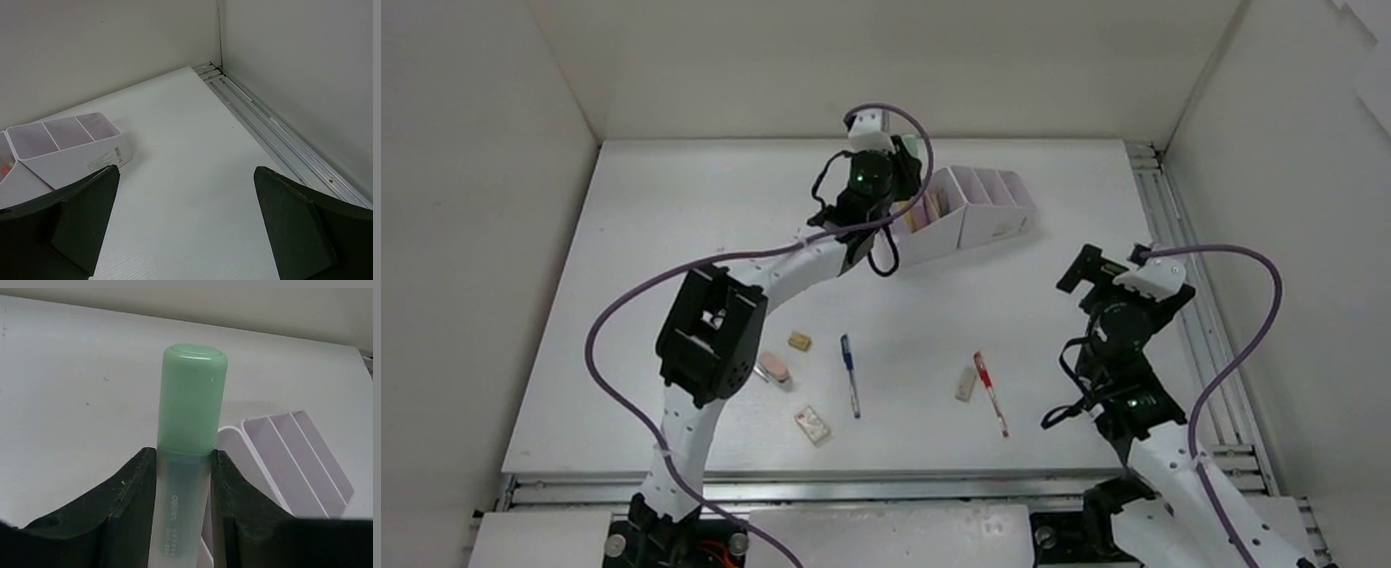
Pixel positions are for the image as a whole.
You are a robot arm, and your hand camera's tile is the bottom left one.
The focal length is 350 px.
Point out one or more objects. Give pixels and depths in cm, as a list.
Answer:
- green-capped marker (185, 466): 14.8 cm

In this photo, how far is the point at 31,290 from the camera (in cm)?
34.8

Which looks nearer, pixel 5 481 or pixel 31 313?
pixel 5 481

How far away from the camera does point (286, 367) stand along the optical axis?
479mm

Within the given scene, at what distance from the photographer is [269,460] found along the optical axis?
0.906 ft

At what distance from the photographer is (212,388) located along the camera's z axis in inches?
5.34

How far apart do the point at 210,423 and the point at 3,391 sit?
0.23 metres

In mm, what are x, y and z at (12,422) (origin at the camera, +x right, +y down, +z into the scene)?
(-145, -5, 297)

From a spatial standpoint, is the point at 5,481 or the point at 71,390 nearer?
the point at 5,481

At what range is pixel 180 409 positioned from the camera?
5.50 inches

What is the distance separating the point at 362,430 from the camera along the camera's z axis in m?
0.49

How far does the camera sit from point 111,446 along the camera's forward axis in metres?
0.32

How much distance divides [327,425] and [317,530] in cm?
46.5

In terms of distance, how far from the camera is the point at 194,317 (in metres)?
0.44

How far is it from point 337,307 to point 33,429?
16.47 inches

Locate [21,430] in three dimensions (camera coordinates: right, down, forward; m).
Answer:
(-0.138, 0.002, 0.297)

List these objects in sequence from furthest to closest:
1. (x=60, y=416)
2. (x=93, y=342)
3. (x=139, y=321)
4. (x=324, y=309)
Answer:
1. (x=324, y=309)
2. (x=139, y=321)
3. (x=93, y=342)
4. (x=60, y=416)

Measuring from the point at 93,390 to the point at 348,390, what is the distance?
0.38 meters
